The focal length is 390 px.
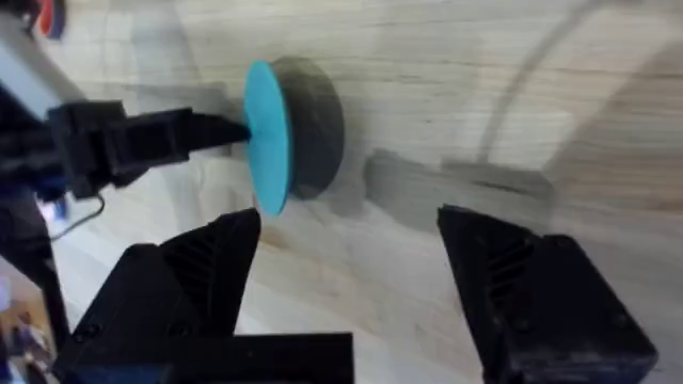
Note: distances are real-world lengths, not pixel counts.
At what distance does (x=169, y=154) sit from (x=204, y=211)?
13.6cm

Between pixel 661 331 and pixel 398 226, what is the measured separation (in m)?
0.152

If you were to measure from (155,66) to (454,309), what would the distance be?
1.233 ft

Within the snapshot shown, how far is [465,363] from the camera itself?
10.47 inches

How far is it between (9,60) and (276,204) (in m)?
0.208

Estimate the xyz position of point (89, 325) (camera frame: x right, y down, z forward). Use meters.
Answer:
(-0.074, 0.040, 0.112)

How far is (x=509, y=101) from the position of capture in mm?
217

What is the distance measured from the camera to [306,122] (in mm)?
306

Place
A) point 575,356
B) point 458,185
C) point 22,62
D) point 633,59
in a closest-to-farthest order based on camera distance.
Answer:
point 575,356 → point 633,59 → point 458,185 → point 22,62

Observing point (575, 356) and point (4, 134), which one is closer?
point (575, 356)

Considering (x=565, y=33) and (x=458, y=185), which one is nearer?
(x=565, y=33)

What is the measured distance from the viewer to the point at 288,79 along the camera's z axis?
308 millimetres

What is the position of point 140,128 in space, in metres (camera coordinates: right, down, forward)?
(-0.148, -0.042, 0.282)

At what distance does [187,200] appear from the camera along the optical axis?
1.412ft

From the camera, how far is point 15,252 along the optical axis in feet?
3.963

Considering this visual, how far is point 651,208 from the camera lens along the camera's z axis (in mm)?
189

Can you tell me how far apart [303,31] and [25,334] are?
57.71 inches

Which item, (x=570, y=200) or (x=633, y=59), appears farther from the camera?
(x=570, y=200)

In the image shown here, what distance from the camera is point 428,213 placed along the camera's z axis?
0.260 m

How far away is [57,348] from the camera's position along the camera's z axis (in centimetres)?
109.8

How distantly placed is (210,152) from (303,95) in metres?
0.136

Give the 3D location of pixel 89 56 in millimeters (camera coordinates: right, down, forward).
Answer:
(-324, -165, 492)

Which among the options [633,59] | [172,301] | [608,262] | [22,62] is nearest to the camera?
[172,301]
